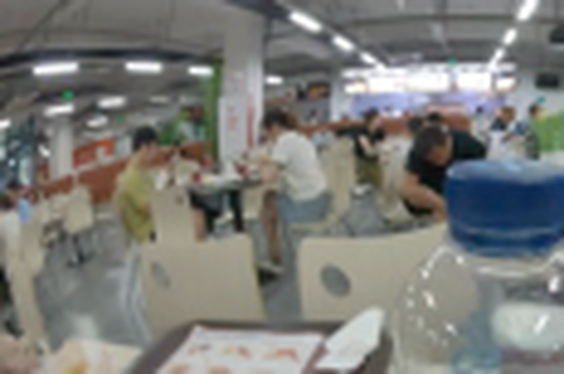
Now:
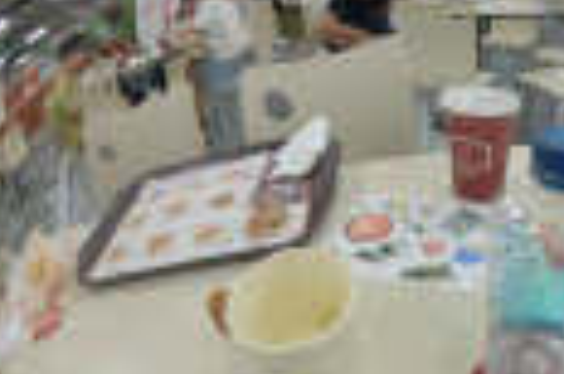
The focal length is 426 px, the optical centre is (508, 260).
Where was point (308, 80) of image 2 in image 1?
[368, 260]
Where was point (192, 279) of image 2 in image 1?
out of view
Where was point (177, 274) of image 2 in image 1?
out of view
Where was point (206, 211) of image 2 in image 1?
out of view
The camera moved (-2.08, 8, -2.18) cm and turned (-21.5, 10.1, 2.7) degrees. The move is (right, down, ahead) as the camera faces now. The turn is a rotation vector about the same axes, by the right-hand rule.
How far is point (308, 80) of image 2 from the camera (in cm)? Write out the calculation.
Match in image 1: (368, 260)
Lens distortion: too large to triangulate
Depth ~ 67.7 cm
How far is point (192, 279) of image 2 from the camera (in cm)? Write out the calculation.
Match in image 1: out of view, so can't triangulate
Depth ~ 37.6 cm
